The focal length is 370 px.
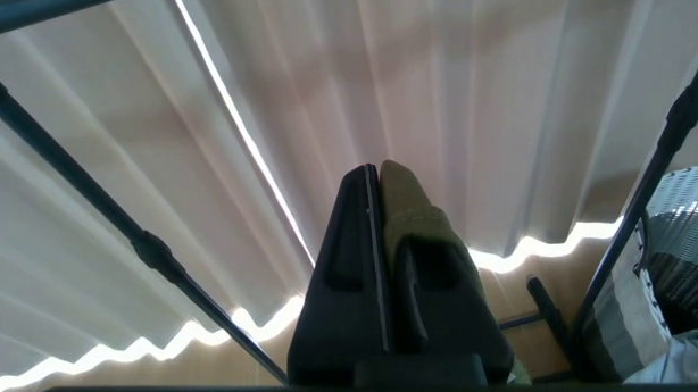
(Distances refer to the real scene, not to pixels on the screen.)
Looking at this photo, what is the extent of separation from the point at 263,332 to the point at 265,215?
54.5 cm

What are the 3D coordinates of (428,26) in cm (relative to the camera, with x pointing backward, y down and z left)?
(-58.9, -27.2, -12.6)

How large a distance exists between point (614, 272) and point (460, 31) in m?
0.623

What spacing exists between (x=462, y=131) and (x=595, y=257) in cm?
73.4

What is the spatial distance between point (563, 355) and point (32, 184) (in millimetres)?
1321

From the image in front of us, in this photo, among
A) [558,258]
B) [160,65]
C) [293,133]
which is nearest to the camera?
[160,65]

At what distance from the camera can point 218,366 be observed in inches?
47.16

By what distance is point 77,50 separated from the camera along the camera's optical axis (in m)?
0.536

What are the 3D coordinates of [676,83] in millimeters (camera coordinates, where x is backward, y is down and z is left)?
(-721, -223, -648)

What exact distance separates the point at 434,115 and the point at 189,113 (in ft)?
1.477

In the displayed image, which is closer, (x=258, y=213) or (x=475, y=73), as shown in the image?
(x=475, y=73)

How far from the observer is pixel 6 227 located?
30.38 inches

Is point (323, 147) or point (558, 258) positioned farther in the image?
point (558, 258)

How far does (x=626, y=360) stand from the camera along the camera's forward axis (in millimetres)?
776

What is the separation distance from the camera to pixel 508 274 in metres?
1.179

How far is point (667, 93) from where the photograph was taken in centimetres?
73.5

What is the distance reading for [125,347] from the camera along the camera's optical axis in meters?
1.230

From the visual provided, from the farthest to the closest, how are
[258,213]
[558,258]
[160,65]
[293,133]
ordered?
[558,258] > [258,213] > [293,133] > [160,65]

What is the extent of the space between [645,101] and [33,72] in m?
1.097

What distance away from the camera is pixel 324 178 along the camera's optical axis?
0.789 m

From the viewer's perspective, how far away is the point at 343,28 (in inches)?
22.48

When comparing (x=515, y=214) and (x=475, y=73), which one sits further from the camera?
(x=515, y=214)

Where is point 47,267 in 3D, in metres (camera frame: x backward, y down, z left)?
(-0.884, 0.174, 0.732)
